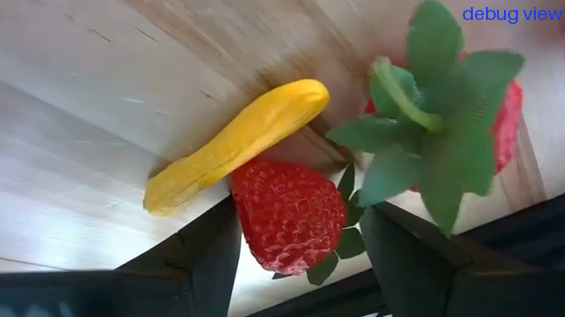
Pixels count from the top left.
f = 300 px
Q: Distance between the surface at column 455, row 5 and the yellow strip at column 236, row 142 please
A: About 5.9cm apart.
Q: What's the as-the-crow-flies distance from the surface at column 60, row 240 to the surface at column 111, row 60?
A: I get 9.0cm.
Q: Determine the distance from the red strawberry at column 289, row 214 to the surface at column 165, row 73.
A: Close to 4.8cm.
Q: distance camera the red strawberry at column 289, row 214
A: Roughly 8.3cm from the viewpoint.
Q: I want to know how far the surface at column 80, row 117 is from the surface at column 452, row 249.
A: ~9.3cm
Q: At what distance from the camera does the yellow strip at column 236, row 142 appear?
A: That's 7.8cm.
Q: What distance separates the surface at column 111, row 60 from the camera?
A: The camera is 6.3cm from the surface at column 111, row 60.
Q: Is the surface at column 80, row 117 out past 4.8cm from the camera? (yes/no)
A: Yes.
